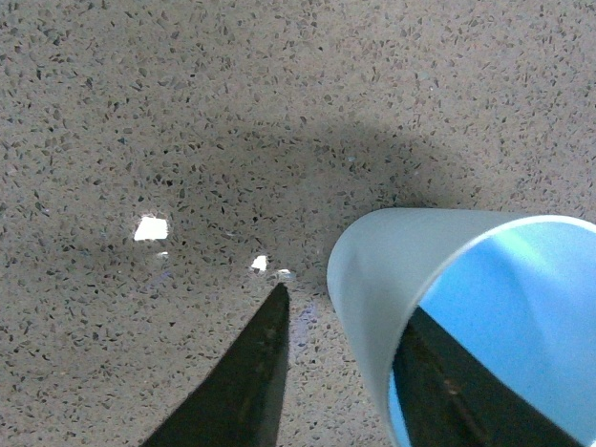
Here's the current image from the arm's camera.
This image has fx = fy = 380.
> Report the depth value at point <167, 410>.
16.1 centimeters
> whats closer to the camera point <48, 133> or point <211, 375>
point <211, 375>
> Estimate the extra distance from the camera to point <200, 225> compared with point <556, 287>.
3.1 centimeters
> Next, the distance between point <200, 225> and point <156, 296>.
3.3 centimeters
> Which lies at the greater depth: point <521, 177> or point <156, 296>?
point <521, 177>
